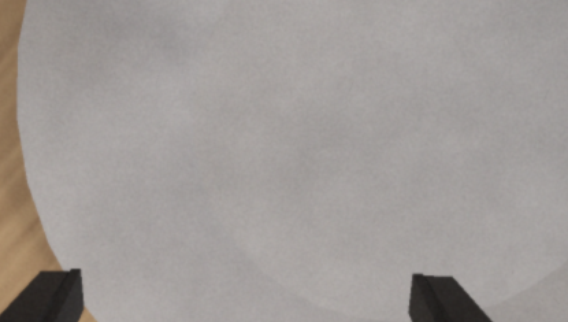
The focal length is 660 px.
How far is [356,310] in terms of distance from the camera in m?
0.221

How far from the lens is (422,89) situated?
0.198 meters

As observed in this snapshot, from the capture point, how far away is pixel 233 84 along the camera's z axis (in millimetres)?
197

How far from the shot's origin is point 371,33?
0.632 ft

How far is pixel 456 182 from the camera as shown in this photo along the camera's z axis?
207 millimetres

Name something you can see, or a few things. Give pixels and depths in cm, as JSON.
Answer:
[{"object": "plate", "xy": [426, 110], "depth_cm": 20.0}]

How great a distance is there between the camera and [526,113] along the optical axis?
0.658 ft
